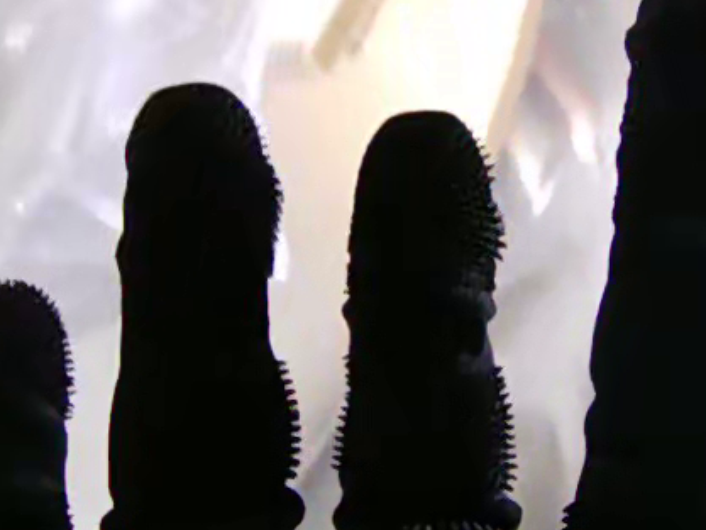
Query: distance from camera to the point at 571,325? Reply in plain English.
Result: Close to 88.9 centimeters.
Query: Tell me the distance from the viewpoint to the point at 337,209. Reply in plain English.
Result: Looks like 69.1 centimeters.
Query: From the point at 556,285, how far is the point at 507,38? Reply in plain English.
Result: Straight line: 24.0 centimeters.
